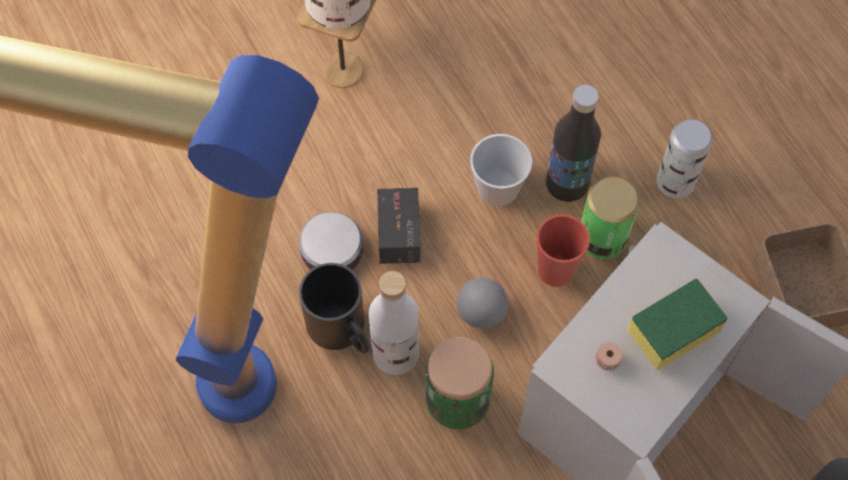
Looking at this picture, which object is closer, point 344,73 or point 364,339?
point 364,339

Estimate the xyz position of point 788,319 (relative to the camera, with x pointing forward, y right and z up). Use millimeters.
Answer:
(1506, 411, -90)

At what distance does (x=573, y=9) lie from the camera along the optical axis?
1962mm

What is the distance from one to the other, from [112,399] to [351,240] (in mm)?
369

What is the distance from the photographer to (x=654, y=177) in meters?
1.844

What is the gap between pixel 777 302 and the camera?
1.511m

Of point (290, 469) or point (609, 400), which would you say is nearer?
point (609, 400)

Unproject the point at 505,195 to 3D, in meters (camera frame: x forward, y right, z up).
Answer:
(1.783, 0.109, 0.059)

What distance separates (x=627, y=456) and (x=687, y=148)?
448 millimetres

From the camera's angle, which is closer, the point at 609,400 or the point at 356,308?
the point at 609,400

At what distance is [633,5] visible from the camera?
1965 millimetres

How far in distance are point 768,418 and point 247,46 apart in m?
0.891

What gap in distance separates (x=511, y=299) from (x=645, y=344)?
1.083 feet

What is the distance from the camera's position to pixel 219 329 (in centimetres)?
142.8

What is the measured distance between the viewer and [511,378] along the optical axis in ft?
5.645

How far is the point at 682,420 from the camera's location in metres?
1.683

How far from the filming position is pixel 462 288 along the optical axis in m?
1.722
